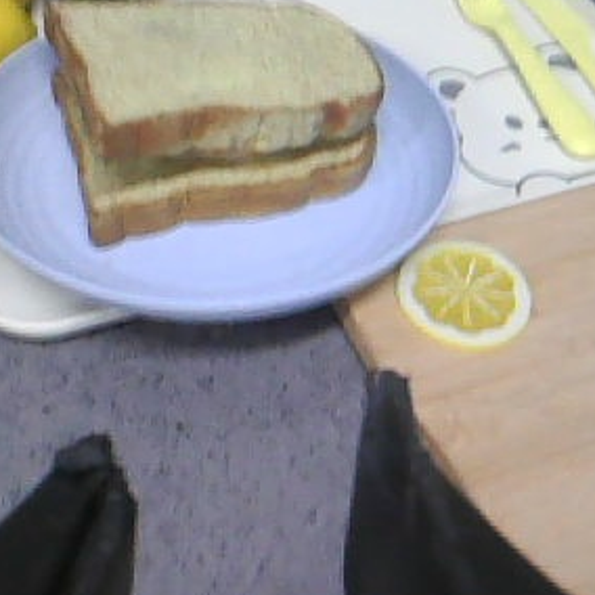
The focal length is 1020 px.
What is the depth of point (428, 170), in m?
0.466
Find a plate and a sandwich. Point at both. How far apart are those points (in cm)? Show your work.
Plate: pixel (225, 271), depth ≈ 44.0 cm
Sandwich: pixel (210, 105), depth ≈ 42.2 cm
Gap in the image plane ≈ 6.8 cm
Depth gap = 44.0 - 42.2 = 1.8 cm
Distance = √(gap in the image plane² + depth gap²) = √(6.8² + 1.8²) = 7.0 cm
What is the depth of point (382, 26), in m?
0.578
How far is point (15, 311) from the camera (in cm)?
43.6
